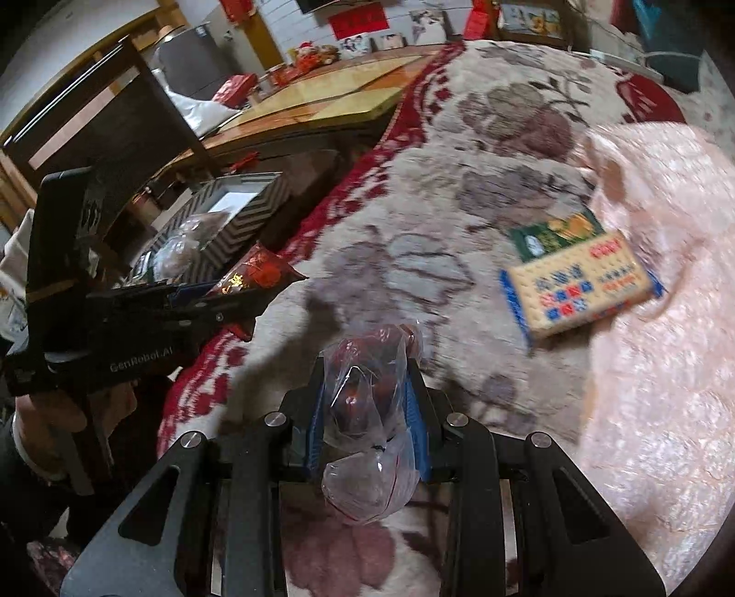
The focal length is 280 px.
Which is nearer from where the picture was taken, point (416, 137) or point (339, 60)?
point (416, 137)

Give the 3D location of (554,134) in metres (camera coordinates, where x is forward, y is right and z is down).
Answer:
(0.263, 0.252, -0.219)

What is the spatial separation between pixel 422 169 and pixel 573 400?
0.29 m

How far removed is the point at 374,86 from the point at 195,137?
0.46m

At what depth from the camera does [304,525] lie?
0.462 ft

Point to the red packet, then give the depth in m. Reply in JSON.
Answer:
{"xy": [257, 273], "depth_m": 0.182}

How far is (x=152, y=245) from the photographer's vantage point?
38.5cm

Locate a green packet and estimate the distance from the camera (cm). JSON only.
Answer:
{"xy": [553, 232], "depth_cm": 19.9}

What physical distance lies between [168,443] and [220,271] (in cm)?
20.4

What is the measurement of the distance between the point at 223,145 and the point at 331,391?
99.1 cm

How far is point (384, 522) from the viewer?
0.13 meters

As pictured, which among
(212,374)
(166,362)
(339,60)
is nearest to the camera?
(166,362)

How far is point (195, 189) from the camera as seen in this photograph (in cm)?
132.2

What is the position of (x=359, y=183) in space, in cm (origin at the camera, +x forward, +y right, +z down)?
(34.1, -0.6, -15.0)

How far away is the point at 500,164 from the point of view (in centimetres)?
27.2

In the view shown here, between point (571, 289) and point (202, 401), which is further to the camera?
point (202, 401)

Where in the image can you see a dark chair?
[105,124]

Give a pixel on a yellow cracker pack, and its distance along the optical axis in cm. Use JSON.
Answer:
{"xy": [581, 284], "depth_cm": 14.9}

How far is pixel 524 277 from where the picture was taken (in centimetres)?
17.9

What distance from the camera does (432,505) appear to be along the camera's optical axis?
0.13 m

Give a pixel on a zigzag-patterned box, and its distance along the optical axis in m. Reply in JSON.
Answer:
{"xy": [248, 216], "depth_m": 0.307}

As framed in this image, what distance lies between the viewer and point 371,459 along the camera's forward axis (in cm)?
9.7
